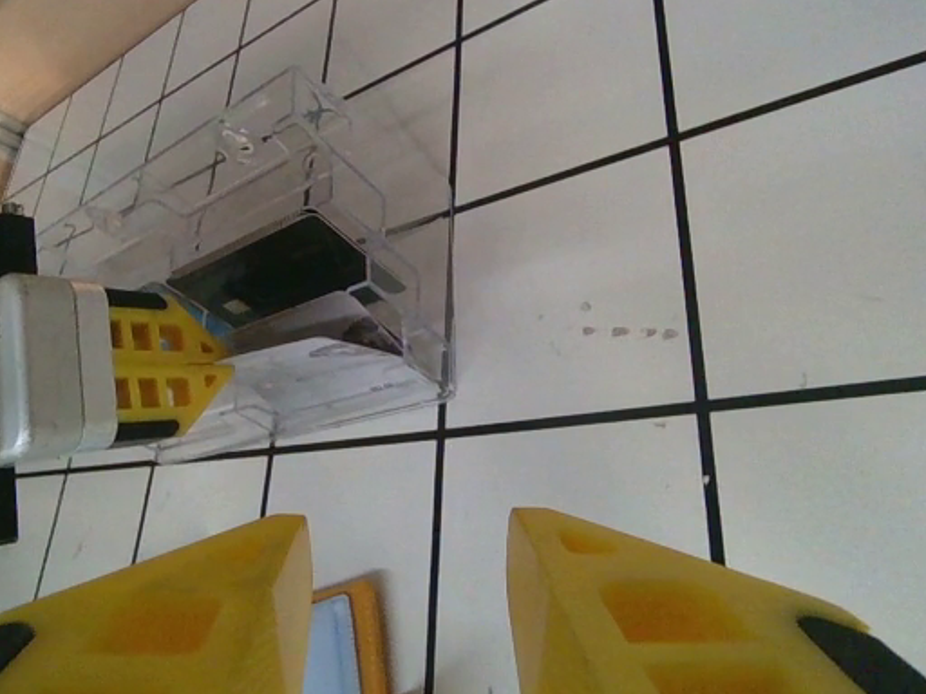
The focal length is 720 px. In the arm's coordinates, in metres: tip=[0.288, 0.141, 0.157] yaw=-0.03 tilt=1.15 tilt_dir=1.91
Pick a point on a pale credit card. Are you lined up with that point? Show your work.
Pale credit card: at (337, 365)
Where the gripper would land, going straight down: (752, 632)
Offset right in the image: about -0.126 m
Offset up in the image: about 0.106 m
Image right, in the arm's axes = (cos(yaw), sin(yaw)) = (cos(-0.03), sin(-0.03)) = (1.000, -0.030)
Image up, in the arm's axes = (-sin(yaw), cos(yaw)) = (0.030, 1.000)
Move = offset right * image right + offset up * image up = -0.126 * (1.000, -0.030) + 0.106 * (0.030, 1.000) = (-0.123, 0.110) m
Target = tip + move = (0.288, 0.141) + (-0.123, 0.110) = (0.165, 0.251) m
Length of the move = sqrt((-0.123)^2 + 0.110^2) = 0.165 m
Lined up (within 0.02 m)? 0.165 >= 0.02, so no
